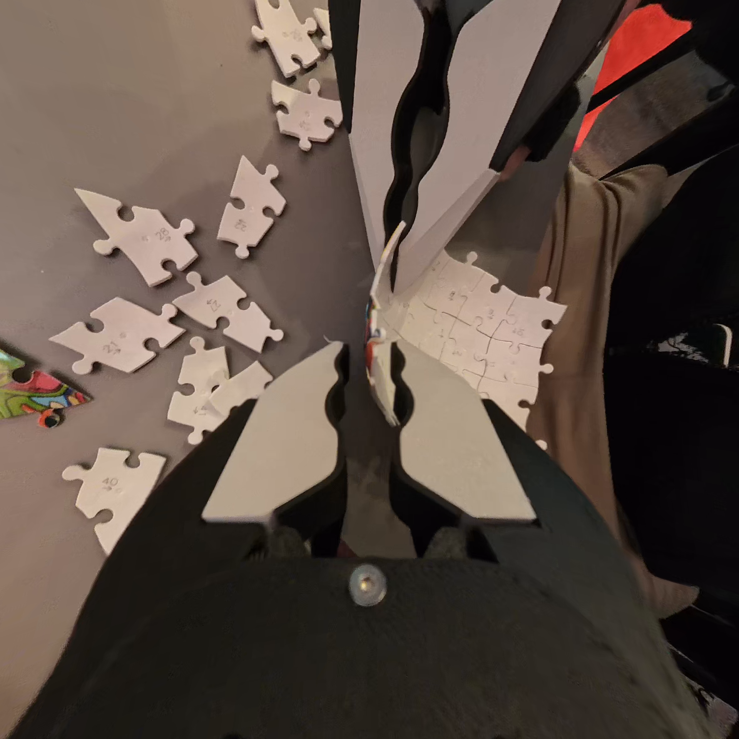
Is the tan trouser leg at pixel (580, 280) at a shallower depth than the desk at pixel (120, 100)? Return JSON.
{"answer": false}
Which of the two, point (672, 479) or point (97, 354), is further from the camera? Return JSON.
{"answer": "point (672, 479)"}
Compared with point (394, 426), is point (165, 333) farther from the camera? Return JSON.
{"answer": false}
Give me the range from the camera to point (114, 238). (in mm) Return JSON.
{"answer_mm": 124}
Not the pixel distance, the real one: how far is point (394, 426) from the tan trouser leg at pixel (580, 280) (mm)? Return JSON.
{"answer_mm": 233}
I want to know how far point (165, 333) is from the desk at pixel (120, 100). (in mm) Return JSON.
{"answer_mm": 96}
